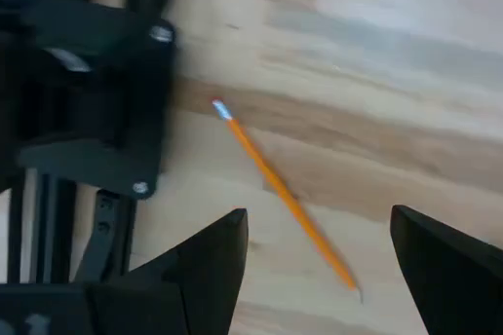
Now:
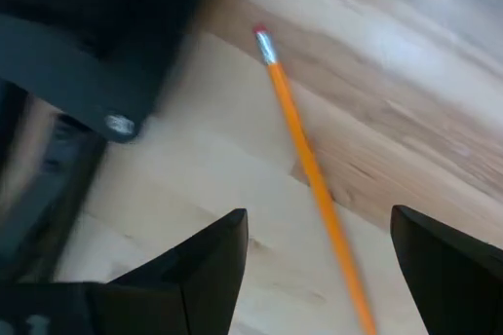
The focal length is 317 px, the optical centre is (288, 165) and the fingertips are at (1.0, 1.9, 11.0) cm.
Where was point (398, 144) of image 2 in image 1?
[330, 150]
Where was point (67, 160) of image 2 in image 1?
[111, 219]
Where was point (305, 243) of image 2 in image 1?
[286, 234]
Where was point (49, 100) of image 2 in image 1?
[91, 183]
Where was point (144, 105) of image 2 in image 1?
[153, 170]
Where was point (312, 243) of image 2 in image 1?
[291, 233]
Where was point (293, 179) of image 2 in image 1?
[266, 192]
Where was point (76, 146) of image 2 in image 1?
[115, 209]
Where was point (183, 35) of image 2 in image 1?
[165, 117]
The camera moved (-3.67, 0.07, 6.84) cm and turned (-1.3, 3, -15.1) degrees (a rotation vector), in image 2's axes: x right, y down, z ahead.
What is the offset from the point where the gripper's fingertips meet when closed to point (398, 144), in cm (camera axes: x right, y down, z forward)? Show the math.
Match in image 1: (330, 150)
Lens distortion: small
Corrected for the turn = (330, 150) rotated by (1.3, -3, 15.1) degrees = (317, 152)
Parallax in x = 317 - 398 = -81 px
Pixels from centre = 317 - 288 = 29 px
Depth = (focal length · move right - pixels from centre · move ahead) / parallax = (317 · (-3.67) - 29 · 6.84) / (-81) = (-1163.39 - 198.36) / (-81) = -1361.75 / (-81) = 16.8 cm
Right of the camera = (x - centre x) · depth / focal length = (398 - 288) · 16.8 / 317 = 5.8 cm
Down from the camera = (y - centre y) · depth / focal length = (144 - 165) · 16.8 / 317 = -1.1 cm
From the fingertips = (right, down, depth) - fingertips = (5.8, -1.1, 16.8) - (1.0, 1.9, 11.0) = (4.8, -3.0, 5.8) cm
Would the fingertips close on that exact spot? no
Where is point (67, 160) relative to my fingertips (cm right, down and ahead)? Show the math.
Match in image 1: (111, 219)
Lens distortion: small
Corrected for the turn = (111, 219) rotated by (1.3, -3, 15.1) degrees = (82, 162)
Parallax in x = 82 - 67 = 15 px
Pixels from centre = 82 - 288 = -206 px
Depth = (focal length · move right - pixels from centre · move ahead) / parallax = (317 · (-3.67) - (-206) · 6.84) / 15 = (-1163.39 - (-1409.04)) / 15 = 245.65 / 15 = 16.4 cm
Right of the camera ≈ -11.6 cm
Down from the camera ≈ -0.3 cm
From the fingertips = (right, down, depth) - fingertips = (-11.6, -0.3, 16.4) - (1.0, 1.9, 11.0) = (-12.6, -2.2, 5.4) cm
Would the fingertips close on that exact spot? no
